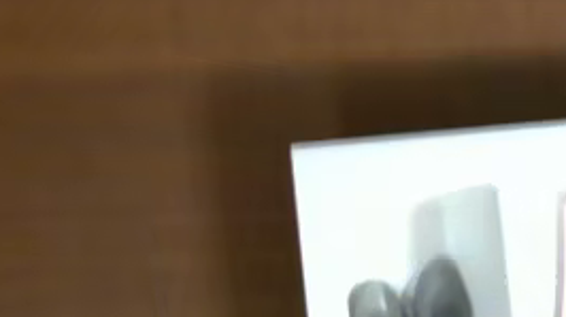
* **farther from viewpoint the spot at 503,190 vs the spot at 530,122:** The spot at 530,122
* **the spot at 137,94 depth:** 35.1 cm
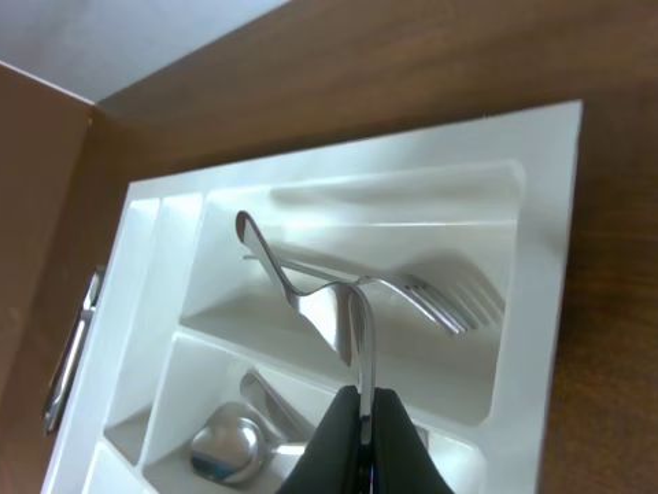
* **farther from viewpoint the spot at 0,325 vs the spot at 391,287:** The spot at 0,325
* **the spot at 436,299 depth:** 22.4 cm
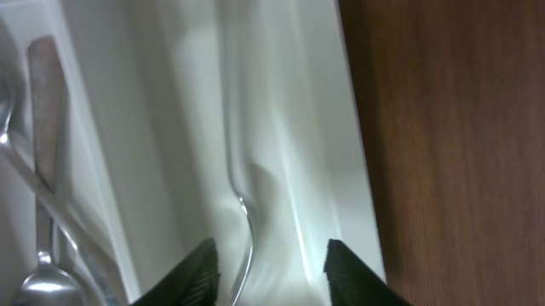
* **farther from viewpoint the spot at 88,202 vs the spot at 340,158:** The spot at 88,202
* **the spot at 69,170 depth:** 16.0 cm
